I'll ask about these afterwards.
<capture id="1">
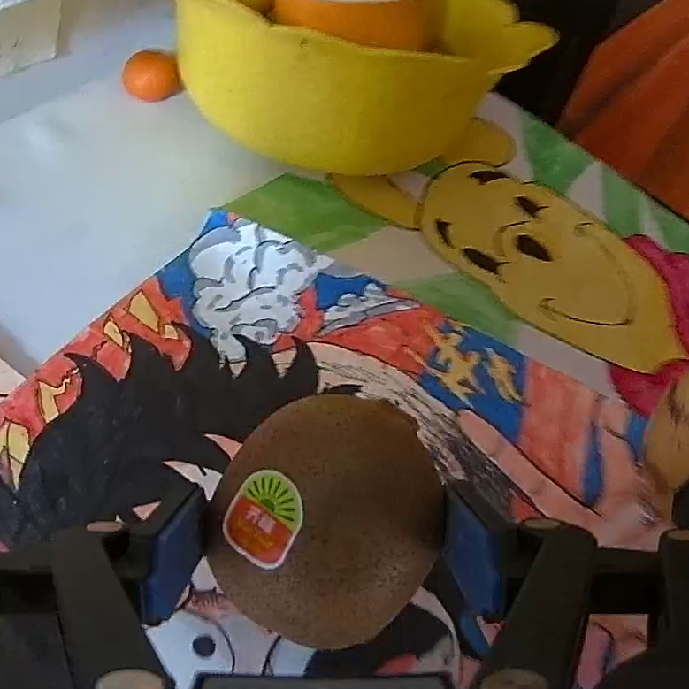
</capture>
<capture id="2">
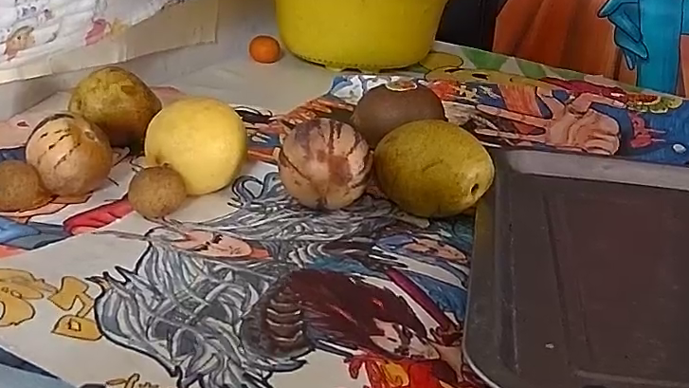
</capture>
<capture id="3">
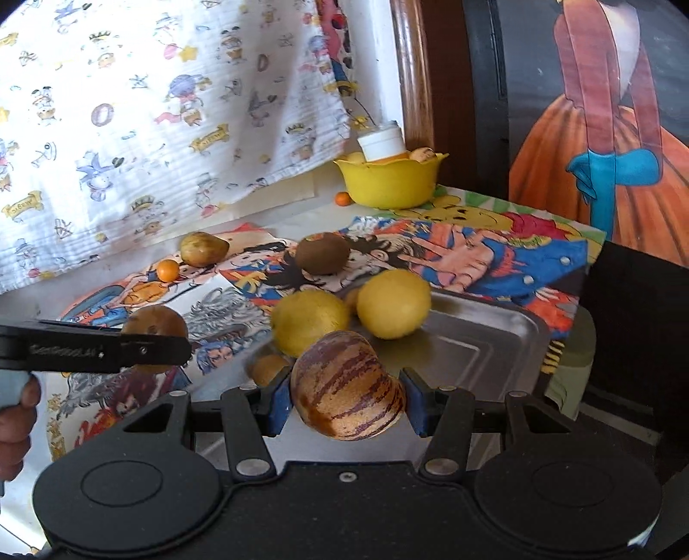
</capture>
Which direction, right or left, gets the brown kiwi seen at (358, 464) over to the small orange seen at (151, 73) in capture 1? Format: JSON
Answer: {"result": "left"}
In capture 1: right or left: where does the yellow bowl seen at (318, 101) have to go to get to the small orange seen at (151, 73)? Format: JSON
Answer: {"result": "left"}
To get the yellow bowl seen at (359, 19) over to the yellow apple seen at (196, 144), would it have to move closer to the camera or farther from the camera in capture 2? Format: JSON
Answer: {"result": "closer"}
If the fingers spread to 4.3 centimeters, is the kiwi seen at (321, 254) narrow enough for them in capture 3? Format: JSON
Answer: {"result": false}
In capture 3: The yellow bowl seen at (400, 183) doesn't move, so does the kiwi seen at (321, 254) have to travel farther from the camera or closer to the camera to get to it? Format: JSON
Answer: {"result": "farther"}
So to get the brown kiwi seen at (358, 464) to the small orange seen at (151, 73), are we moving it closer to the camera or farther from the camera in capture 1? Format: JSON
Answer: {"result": "farther"}
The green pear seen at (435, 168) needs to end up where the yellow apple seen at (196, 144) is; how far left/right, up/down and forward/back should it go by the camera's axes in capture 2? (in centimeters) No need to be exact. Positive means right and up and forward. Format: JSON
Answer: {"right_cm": -13, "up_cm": 1, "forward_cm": 0}
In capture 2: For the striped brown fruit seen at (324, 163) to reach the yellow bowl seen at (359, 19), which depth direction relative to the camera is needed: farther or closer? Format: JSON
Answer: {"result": "farther"}
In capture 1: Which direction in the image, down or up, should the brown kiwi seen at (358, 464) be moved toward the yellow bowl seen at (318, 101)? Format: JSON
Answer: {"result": "up"}
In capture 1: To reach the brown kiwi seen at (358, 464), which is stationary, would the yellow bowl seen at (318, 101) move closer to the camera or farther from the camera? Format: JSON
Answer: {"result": "closer"}
